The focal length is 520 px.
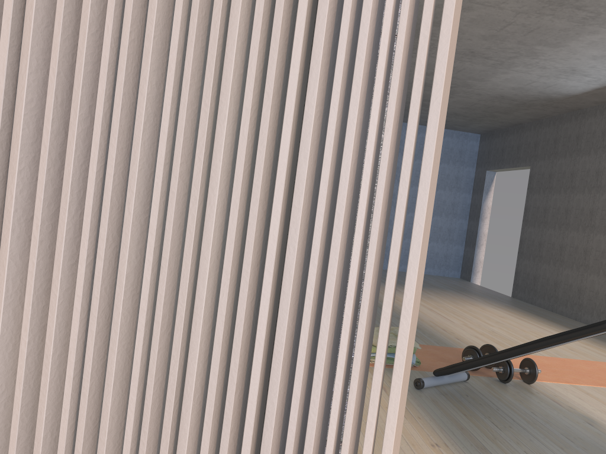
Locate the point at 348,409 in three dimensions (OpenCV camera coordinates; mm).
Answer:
(65, 264, 759)

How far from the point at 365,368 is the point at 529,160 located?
8231 mm

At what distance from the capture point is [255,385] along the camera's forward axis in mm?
735

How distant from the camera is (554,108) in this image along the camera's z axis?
7.20m

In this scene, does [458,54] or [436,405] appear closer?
[436,405]

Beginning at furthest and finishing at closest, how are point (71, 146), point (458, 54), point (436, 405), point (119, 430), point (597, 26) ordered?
point (458, 54) > point (597, 26) > point (436, 405) > point (119, 430) > point (71, 146)

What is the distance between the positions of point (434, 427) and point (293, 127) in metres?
2.29

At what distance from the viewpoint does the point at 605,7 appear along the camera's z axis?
3.92m

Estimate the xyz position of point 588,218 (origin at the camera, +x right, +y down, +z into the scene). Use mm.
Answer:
(3616, -109, 6645)

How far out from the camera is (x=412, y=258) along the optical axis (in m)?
0.76

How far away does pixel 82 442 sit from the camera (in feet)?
2.33

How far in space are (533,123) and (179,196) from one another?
8505 millimetres

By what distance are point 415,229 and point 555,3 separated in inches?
158

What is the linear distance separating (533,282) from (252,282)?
7756 mm

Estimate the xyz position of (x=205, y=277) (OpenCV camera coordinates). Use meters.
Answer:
(-0.13, 0.07, 0.72)

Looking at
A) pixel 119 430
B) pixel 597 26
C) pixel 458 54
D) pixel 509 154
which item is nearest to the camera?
pixel 119 430

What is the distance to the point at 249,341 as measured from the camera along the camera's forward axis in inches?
29.7

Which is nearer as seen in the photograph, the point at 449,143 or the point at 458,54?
the point at 458,54

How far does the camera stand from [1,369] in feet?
2.28

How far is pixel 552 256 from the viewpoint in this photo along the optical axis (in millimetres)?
7287

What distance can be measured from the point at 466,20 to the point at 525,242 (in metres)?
4.48

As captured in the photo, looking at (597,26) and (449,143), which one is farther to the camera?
(449,143)

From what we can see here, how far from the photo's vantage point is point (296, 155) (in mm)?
774
